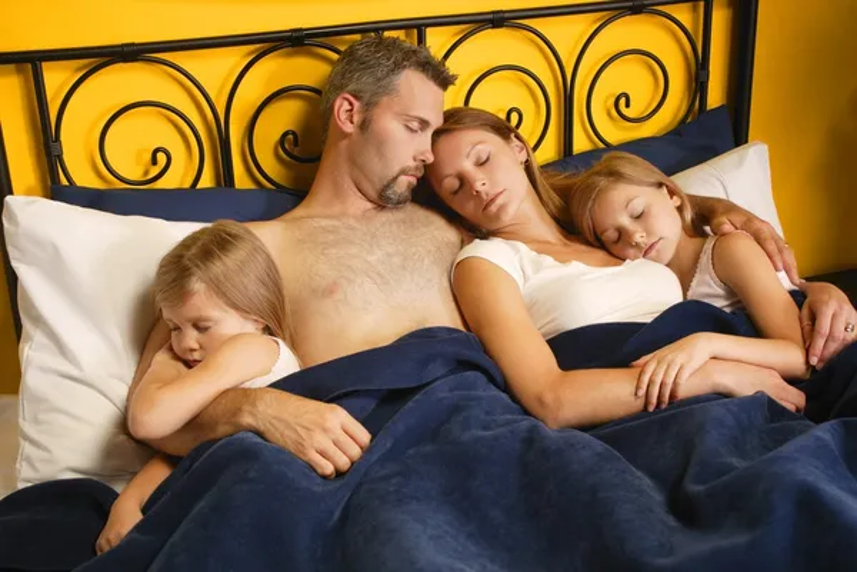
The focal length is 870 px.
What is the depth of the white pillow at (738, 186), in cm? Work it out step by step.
Opposite edges: (670, 177), (782, 230)
Actual size ~ 29.9 cm
Size in the image = sqrt((782 - 670)**2 + (230 - 177)**2) = 124 px
Depth = focal length * actual size / size in the image = 870 * 29.9 / 124 = 209.8 cm
